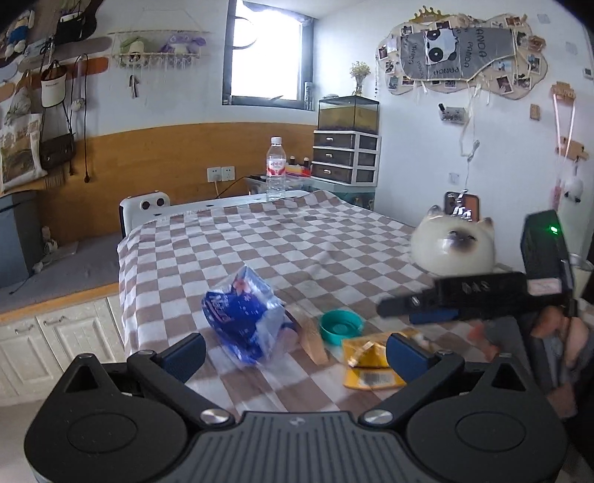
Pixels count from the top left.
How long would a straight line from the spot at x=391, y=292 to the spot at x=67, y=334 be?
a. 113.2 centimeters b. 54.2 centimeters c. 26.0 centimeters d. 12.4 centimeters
a.
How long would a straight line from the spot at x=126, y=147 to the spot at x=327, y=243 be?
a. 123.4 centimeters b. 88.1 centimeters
a.
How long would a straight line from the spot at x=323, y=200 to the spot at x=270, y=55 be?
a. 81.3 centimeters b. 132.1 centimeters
b.
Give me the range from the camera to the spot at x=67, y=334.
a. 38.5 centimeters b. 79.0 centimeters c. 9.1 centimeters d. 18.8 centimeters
b.
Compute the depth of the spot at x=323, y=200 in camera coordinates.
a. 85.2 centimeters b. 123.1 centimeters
a.
